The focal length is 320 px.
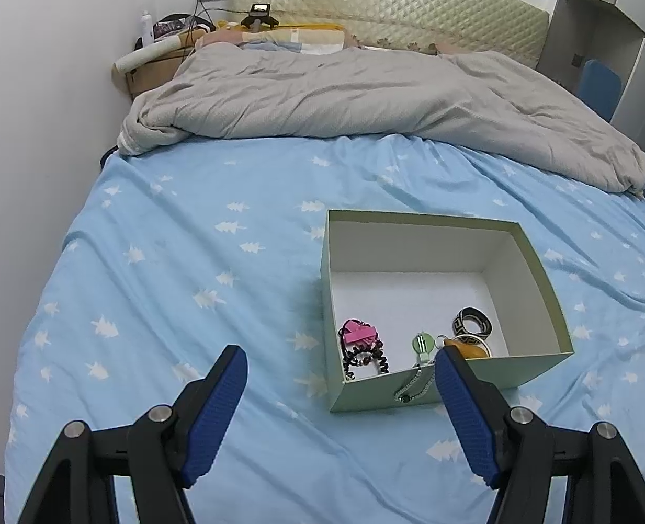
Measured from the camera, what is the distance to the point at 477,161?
2.036 ft

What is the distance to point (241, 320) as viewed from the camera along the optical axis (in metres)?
0.353

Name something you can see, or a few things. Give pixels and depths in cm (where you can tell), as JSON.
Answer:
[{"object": "blue tree-print bedsheet", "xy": [188, 288], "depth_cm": 37.5}, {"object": "dark coiled hair tie", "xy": [368, 359]}, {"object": "chain", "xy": [415, 387]}]

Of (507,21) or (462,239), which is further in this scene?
(507,21)

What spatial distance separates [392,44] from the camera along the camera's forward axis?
1346 mm

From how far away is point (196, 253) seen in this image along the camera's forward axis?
410mm

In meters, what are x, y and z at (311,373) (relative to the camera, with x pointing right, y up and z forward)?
(-0.012, -0.115, 0.320)

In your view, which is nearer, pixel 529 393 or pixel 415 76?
pixel 529 393

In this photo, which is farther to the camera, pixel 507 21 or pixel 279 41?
pixel 507 21

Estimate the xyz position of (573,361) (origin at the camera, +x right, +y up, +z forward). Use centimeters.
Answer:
(34.8, -13.9, 33.2)

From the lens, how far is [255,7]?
1.077 m

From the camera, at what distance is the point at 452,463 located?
0.846 feet

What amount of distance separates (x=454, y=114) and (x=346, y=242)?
48.2cm

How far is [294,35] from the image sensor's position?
1.085 meters

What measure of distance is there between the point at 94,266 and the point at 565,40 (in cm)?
237.4

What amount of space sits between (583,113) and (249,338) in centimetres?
126.3

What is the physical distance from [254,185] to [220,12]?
1.372 m

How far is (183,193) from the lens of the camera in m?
0.494
